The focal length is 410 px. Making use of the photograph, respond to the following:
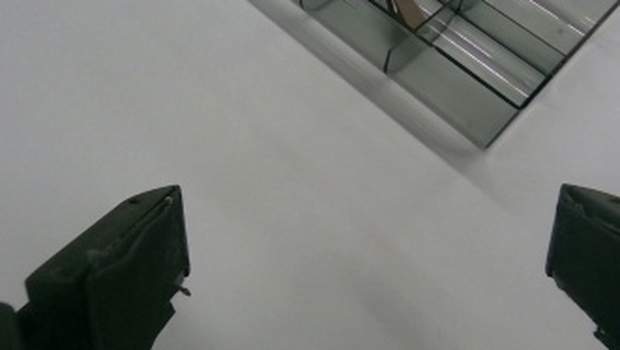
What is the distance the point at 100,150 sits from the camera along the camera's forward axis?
19.3 centimetres

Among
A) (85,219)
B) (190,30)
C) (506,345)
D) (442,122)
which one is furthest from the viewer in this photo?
(190,30)

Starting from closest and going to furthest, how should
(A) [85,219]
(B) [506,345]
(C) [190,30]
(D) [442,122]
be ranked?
(B) [506,345] → (A) [85,219] → (D) [442,122] → (C) [190,30]

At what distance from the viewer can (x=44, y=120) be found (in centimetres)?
19.8

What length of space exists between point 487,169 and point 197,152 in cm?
13.7

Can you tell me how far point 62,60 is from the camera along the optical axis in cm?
21.2

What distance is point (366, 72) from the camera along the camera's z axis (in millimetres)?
212

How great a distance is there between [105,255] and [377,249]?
0.415ft

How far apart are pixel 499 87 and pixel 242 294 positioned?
16.1 cm

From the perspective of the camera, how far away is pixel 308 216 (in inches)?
7.10

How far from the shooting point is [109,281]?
0.214 ft

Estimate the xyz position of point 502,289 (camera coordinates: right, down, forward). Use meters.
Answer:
(0.082, 0.049, 0.167)

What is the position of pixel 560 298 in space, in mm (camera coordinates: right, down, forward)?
(107, 53, 166)

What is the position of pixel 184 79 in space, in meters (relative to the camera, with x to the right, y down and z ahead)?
(-0.063, -0.048, 0.209)

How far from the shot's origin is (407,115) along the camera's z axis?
0.201 meters

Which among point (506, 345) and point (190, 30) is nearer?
point (506, 345)

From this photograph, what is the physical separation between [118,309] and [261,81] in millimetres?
158

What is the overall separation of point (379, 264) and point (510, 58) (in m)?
0.131

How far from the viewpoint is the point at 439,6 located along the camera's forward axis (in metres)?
0.222

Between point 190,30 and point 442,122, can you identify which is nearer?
point 442,122

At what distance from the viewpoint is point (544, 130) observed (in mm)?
199

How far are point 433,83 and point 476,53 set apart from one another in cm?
5.5
